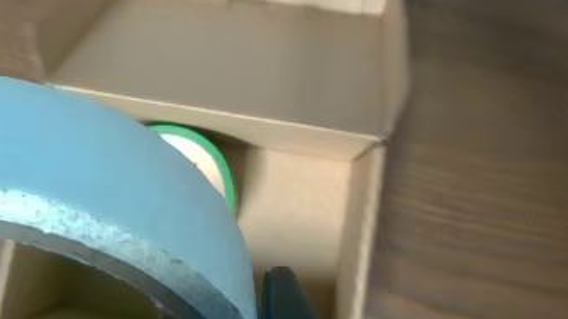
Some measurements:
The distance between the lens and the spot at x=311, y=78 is 0.334 meters.
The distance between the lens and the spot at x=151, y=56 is 0.334 meters.
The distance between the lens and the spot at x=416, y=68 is 0.405 meters.
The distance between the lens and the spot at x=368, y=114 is 0.313 meters.
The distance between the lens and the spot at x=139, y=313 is 0.383 meters.
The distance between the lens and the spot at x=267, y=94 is 0.320 meters.
